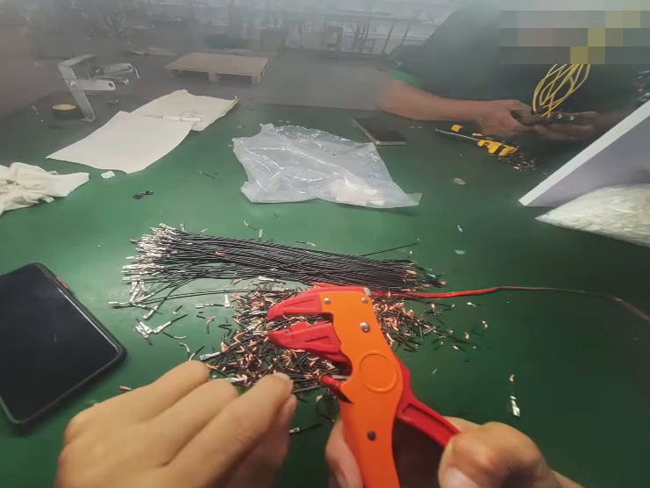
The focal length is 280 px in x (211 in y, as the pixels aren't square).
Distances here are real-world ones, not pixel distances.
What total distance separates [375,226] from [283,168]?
17.9cm

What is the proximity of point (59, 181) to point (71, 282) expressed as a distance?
22.2 cm

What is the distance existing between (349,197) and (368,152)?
19.9cm

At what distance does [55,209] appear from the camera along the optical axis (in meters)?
0.310

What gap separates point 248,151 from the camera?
40.4 cm

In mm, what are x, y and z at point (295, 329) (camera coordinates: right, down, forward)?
(-18, 64, 162)

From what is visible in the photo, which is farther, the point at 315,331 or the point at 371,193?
the point at 371,193

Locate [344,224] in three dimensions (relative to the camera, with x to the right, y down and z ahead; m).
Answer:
(0.025, -0.036, 0.390)

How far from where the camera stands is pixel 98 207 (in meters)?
0.327

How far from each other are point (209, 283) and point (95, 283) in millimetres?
116

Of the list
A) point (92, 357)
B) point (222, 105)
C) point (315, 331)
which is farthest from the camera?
point (222, 105)

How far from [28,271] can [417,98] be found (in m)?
0.848

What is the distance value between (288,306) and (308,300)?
14mm

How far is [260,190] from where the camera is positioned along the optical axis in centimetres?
38.1

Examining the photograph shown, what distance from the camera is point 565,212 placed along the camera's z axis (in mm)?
473

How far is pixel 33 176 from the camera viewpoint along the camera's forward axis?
0.307 meters

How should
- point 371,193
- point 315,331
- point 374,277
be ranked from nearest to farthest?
point 315,331
point 374,277
point 371,193

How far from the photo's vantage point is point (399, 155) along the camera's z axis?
22.74 inches

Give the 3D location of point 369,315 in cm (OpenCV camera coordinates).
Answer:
(2.6, 5.8, 18.4)

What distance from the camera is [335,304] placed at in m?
0.179

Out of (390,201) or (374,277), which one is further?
(390,201)

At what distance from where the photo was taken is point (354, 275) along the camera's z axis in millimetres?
320
